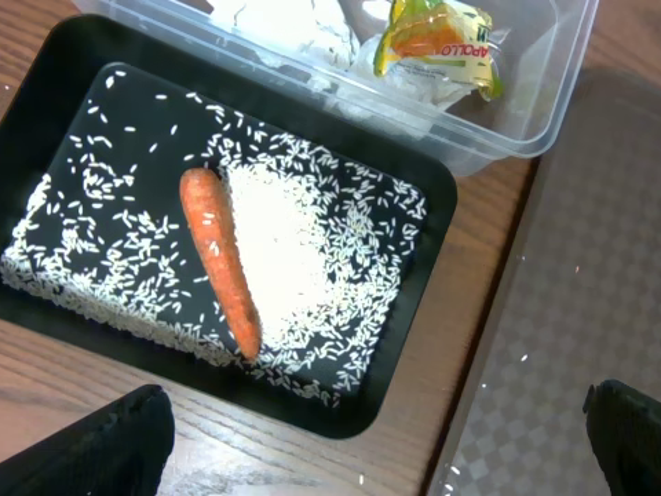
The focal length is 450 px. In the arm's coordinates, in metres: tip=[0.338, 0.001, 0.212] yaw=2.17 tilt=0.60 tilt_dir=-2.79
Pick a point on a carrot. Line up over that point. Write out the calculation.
Carrot: pixel (205, 211)
Where the gripper would land: (322, 335)
Offset right in the picture: about -0.076 m
Offset up in the picture: about 0.079 m
Picture right, in the arm's axes = (cos(yaw), sin(yaw)) = (cos(2.17), sin(2.17)) = (-0.564, 0.826)
Picture up, in the arm's axes = (-sin(yaw), cos(yaw)) = (-0.826, -0.564)
Move = offset right * picture right + offset up * picture up = -0.076 * (-0.564, 0.826) + 0.079 * (-0.826, -0.564) = (-0.022, -0.107) m
Target = tip + move = (0.338, 0.001) + (-0.022, -0.107) = (0.316, -0.106) m
Distance to move = sqrt((-0.022)^2 + (-0.107)^2) = 0.109 m
Lined up before the move (within 0.02 m)? 0.109 >= 0.02, so no
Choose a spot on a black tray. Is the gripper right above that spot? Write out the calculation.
Black tray: pixel (90, 42)
Where the gripper would land: (322, 335)
Offset right in the picture: about -0.156 m
Offset up in the picture: about 0.189 m
Picture right, in the arm's axes = (cos(yaw), sin(yaw)) = (cos(2.17), sin(2.17)) = (-0.564, 0.826)
Picture up, in the arm's axes = (-sin(yaw), cos(yaw)) = (-0.826, -0.564)
Move = offset right * picture right + offset up * picture up = -0.156 * (-0.564, 0.826) + 0.189 * (-0.826, -0.564) = (-0.068, -0.235) m
Target = tip + move = (0.338, 0.001) + (-0.068, -0.235) = (0.270, -0.234) m
Distance to move = sqrt((-0.068)^2 + (-0.235)^2) = 0.245 m
Lined up (within 0.02 m)? 0.245 >= 0.02, so no
